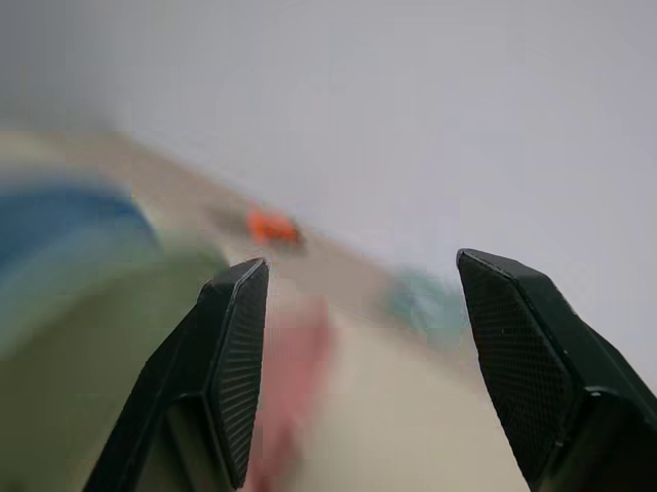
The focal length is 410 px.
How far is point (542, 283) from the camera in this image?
0.241 ft

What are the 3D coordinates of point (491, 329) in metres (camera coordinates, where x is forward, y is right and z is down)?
(0.083, 0.035, 0.017)

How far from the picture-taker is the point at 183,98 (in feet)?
2.588

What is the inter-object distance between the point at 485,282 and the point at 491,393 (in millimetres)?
23

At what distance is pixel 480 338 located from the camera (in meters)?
0.089

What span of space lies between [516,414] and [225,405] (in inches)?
2.01

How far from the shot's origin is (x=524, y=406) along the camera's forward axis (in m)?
0.069

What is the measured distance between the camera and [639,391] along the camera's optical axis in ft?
0.187

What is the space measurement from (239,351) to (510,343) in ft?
0.162

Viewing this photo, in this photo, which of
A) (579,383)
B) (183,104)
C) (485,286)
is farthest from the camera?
(183,104)

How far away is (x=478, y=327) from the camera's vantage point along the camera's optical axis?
91 millimetres

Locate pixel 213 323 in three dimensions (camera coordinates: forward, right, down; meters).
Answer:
(0.069, -0.019, 0.013)

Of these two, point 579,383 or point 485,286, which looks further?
point 485,286

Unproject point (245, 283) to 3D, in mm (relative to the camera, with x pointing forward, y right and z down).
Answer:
(81, -15, 8)

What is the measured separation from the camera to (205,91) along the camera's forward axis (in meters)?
0.770

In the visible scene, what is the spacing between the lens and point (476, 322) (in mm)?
93

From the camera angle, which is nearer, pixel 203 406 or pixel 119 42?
pixel 203 406

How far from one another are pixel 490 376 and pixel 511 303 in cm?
2.0

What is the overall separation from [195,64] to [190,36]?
0.050 meters

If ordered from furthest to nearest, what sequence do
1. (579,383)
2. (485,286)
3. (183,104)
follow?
1. (183,104)
2. (485,286)
3. (579,383)

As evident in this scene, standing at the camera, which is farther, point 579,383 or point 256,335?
point 256,335

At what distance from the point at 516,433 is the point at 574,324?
0.023 m

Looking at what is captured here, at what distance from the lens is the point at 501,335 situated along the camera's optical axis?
0.078 meters
